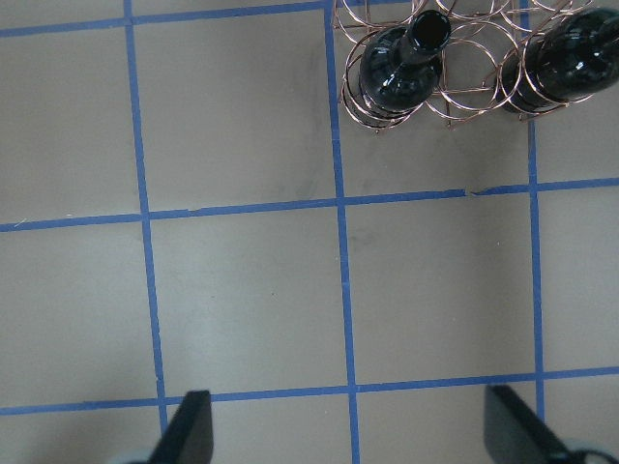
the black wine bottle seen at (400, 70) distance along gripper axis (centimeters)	22
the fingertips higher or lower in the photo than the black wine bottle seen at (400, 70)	lower
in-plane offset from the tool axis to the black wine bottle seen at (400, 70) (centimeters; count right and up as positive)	(6, 17)
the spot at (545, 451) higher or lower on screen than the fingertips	lower
